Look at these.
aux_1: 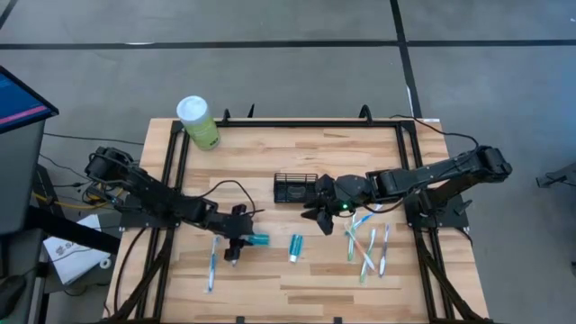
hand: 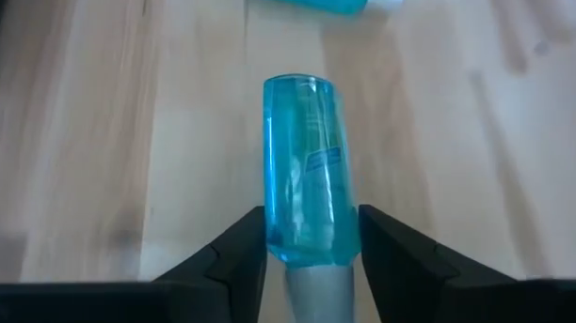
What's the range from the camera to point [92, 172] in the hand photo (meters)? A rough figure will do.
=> 0.13
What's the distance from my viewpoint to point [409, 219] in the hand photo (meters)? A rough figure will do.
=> 0.15
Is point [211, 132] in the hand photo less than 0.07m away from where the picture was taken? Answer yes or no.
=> No
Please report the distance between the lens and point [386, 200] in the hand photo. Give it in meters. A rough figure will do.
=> 0.15
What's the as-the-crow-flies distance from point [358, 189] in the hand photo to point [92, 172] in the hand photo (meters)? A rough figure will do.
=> 0.12
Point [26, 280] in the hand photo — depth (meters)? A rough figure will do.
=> 0.12
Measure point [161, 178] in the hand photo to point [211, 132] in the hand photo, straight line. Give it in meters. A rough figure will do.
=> 0.03
